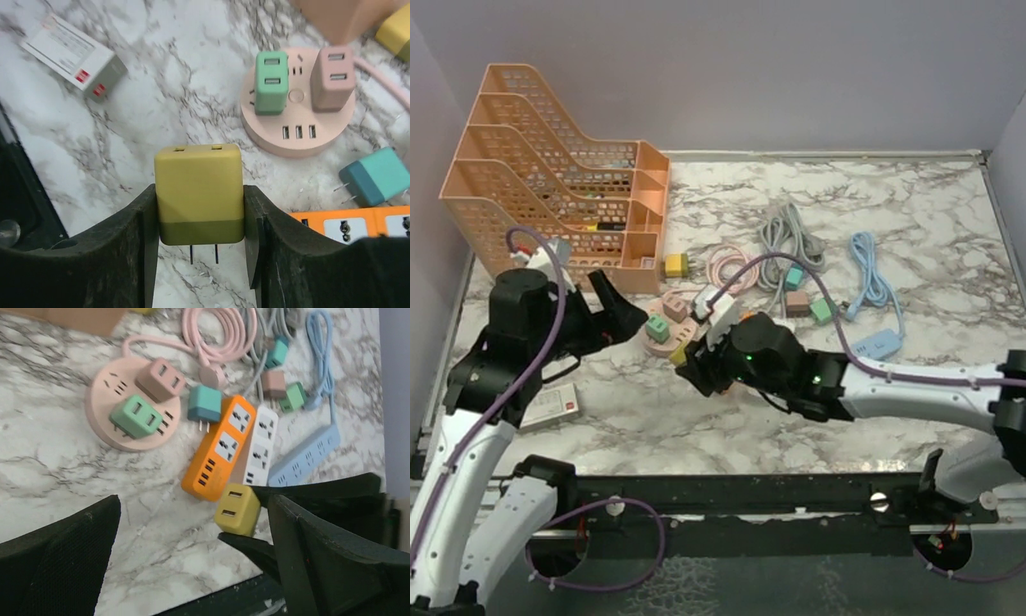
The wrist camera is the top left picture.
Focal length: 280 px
How far off is the green plug seen at (272, 83) from whoever took this picture?

approx. 223 millimetres

For a two-finger grasp, how wide is the teal plug seen at (375, 175)?

approx. 50 millimetres

Of the yellow plug seen at (199, 186) and the pink-brown plug seen at (332, 78), which lies nearer to the camera?

the yellow plug

